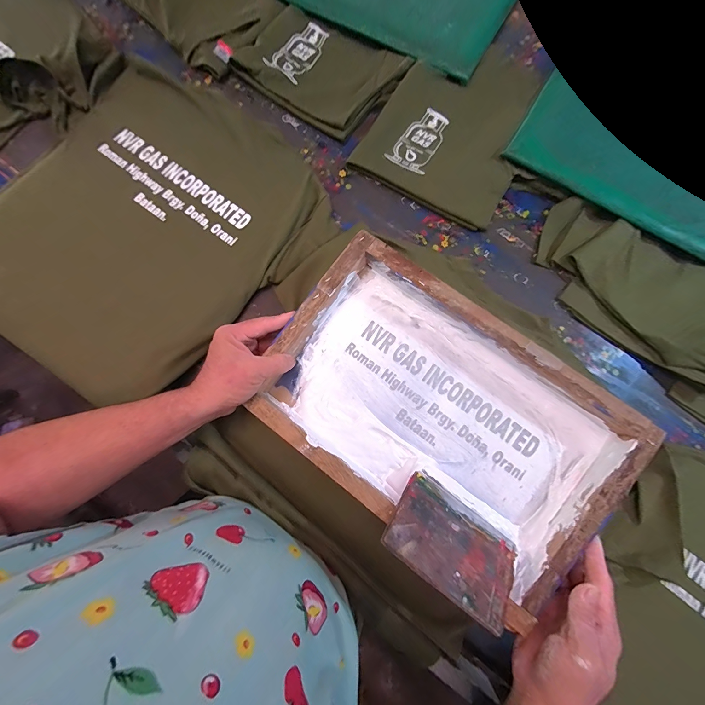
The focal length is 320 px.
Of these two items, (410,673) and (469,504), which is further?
(410,673)

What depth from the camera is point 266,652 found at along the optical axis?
25.8cm

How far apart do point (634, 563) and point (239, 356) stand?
557mm

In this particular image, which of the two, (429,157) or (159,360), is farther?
(429,157)

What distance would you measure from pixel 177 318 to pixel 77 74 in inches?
18.55

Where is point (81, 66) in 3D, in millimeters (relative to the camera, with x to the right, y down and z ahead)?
(-449, -473, 534)

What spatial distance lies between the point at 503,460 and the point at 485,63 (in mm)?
695

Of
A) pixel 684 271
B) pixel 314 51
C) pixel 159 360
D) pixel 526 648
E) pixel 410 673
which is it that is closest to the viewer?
pixel 526 648

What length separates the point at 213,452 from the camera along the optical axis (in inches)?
17.46

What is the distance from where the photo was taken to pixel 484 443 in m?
0.416

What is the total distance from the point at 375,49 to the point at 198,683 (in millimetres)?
851

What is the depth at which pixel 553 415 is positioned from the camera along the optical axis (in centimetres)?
41.3

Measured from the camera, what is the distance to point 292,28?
0.578m

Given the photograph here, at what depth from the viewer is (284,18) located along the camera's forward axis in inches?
22.72

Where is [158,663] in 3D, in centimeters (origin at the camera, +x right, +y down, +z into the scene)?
(-12.8, 20.5, 21.3)

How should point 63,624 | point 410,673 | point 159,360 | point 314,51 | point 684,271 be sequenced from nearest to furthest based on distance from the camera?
point 63,624 → point 159,360 → point 684,271 → point 314,51 → point 410,673

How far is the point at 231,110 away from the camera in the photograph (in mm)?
564

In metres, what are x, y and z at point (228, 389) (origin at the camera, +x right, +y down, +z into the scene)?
(-0.143, 0.043, 0.372)

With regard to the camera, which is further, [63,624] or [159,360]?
[159,360]

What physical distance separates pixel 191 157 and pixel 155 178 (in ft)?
0.219

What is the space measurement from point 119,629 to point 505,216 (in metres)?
0.670

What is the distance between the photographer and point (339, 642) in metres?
0.353

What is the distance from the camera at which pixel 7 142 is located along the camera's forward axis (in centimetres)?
53.6
